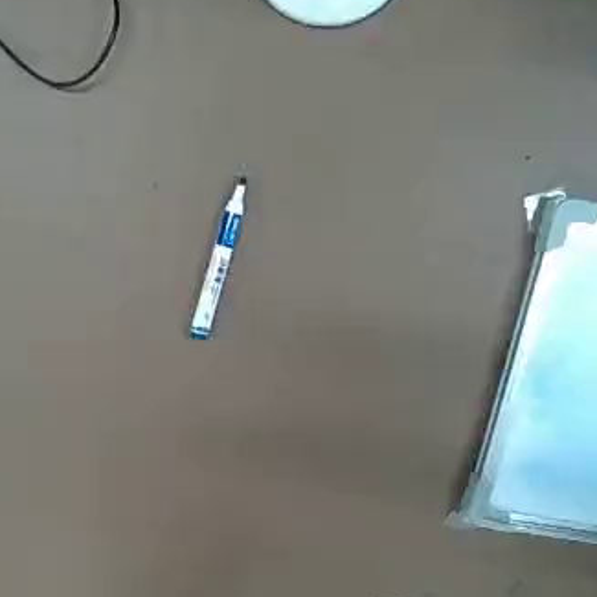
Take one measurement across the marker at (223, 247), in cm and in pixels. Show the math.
Physical size ≈ 13.9 cm
Edges: (197, 339), (244, 177)
Apparent size = √((244 − 197)² + (339 − 177)²) = 169 px
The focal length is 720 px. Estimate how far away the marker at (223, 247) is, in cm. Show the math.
Depth = focal length × physical size ÷ apparent size = 720 × 13.9 ÷ 169 = 59.2 cm
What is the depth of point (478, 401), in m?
0.634
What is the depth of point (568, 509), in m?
0.650
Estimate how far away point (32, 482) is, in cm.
63.3
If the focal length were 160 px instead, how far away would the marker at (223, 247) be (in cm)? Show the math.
Depth = focal length × physical size ÷ apparent size = 160 × 13.9 ÷ 169 = 13.2 cm
